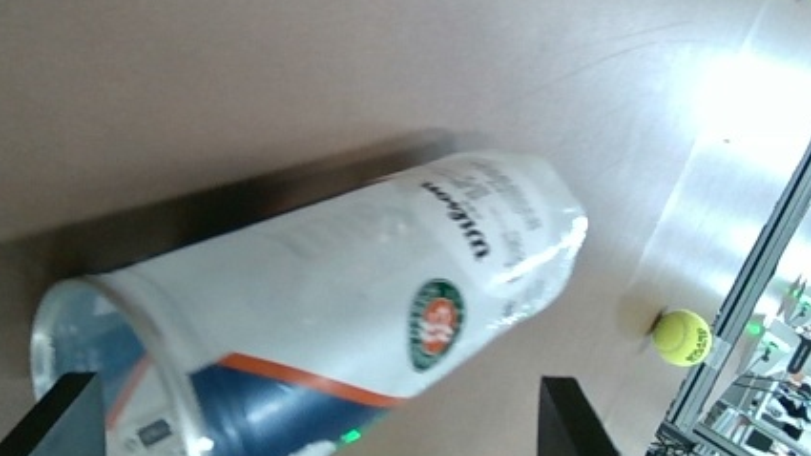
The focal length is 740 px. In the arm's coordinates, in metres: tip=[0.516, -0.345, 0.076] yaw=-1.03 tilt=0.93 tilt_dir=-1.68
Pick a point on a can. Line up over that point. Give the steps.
Can: pixel (325, 331)
Spot straight below the gripper: (241, 351)
Gap right in the image ≈ 0.025 m
Gap up in the image ≈ -0.011 m (as if seen from straight overhead; perspective puts the point's pixel above the landing spot)
Image right, in the arm's axes = (cos(yaw), sin(yaw)) = (cos(-1.03), sin(-1.03)) = (0.515, -0.857)
Image up, in the arm's axes = (-sin(yaw), cos(yaw)) = (0.857, 0.515)
Move = gap right × image right + gap up × image up = 0.025 × (0.515, -0.857) + (-0.011) × (0.857, 0.515) = (0.003, -0.027) m
Goal = tip + move = (0.516, -0.345) + (0.003, -0.027) = (0.519, -0.372) m
Distance to move = √(0.003² + (-0.027)²) = 0.027 m
Already lined up (within 0.02 m)? 0.027 ≥ 0.02, so no
